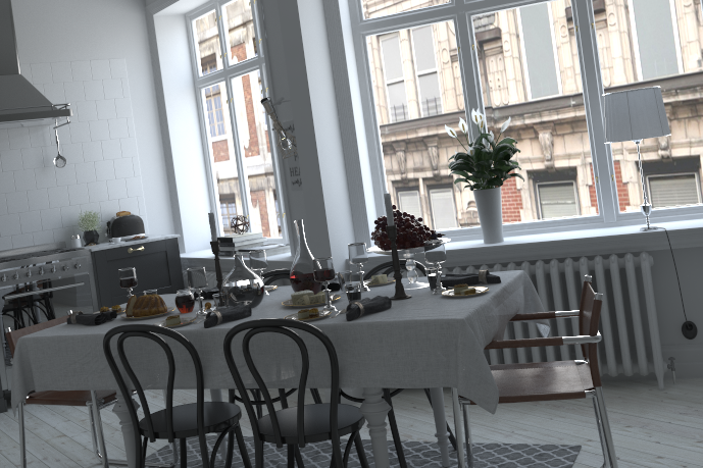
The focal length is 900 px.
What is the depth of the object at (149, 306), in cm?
415.6
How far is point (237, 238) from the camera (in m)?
6.857
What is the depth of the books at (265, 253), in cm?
653.9
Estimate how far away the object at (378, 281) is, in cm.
419.6
